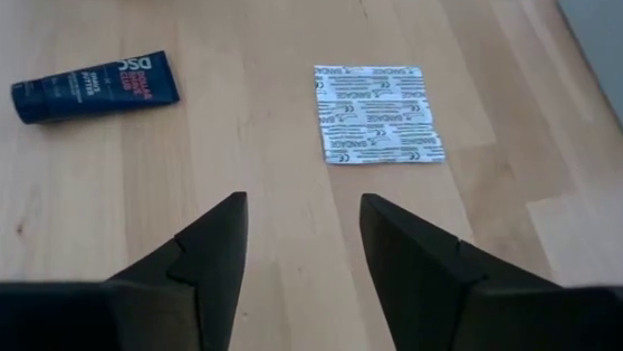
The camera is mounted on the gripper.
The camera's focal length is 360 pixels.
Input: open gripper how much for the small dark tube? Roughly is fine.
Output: approximately 34 millimetres
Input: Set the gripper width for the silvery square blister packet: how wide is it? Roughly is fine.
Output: approximately 91 millimetres
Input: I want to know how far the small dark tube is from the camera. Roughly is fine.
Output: approximately 246 millimetres
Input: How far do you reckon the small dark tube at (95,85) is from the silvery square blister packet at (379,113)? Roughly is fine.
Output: approximately 207 millimetres
